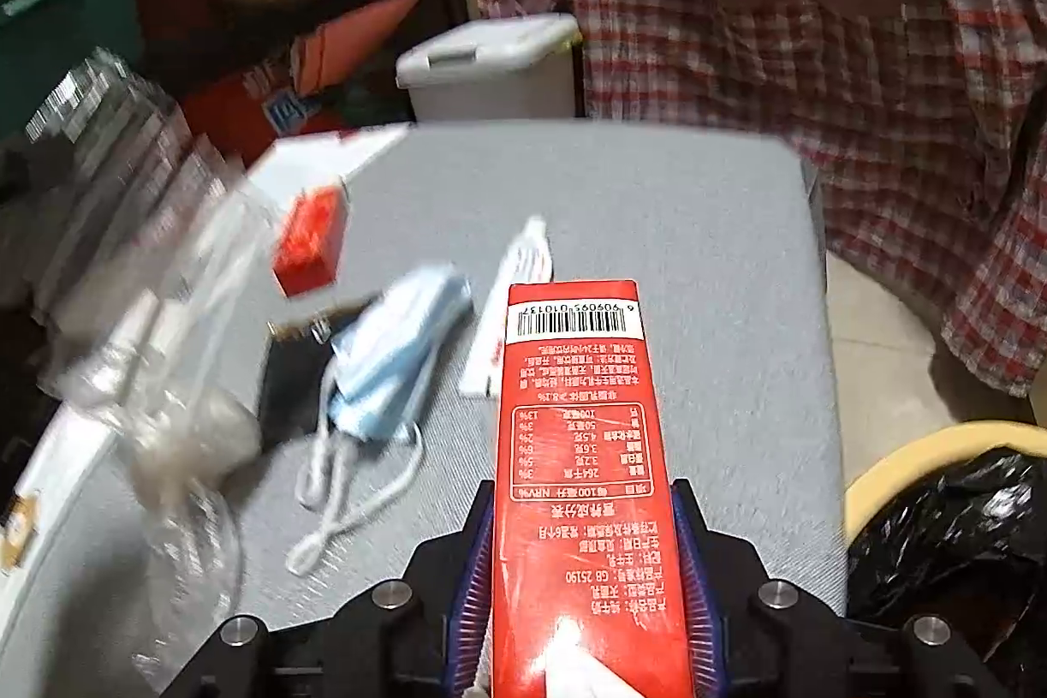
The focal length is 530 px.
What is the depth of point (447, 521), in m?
0.18
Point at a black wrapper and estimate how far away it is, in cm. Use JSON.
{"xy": [294, 374], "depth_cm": 23.3}
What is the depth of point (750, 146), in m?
0.36
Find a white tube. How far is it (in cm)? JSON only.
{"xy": [524, 255], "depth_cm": 27.1}
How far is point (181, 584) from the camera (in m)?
0.16
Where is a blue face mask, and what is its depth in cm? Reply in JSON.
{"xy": [396, 357], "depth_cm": 19.6}
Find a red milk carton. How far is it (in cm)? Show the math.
Pixel: (576, 408)
Endpoints: (495, 511), (671, 505)
Size in the image = sqrt((671 - 495)^2 + (511 - 505)^2) = 176 px
Physical size: about 3.7 cm
Distance = focal length * physical size / size in the image = 530 * 3.7 / 176 = 11.1 cm
